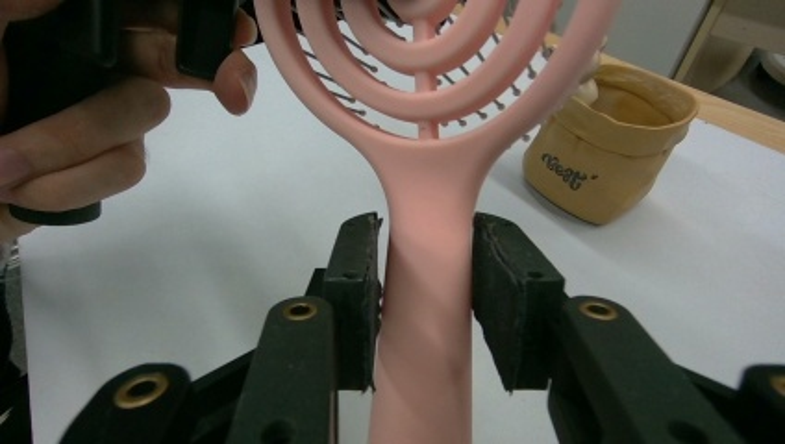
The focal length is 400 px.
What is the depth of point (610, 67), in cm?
26.0
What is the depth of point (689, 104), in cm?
22.7
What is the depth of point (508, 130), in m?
0.078
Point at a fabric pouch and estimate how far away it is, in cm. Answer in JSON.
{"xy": [617, 152], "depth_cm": 22.5}
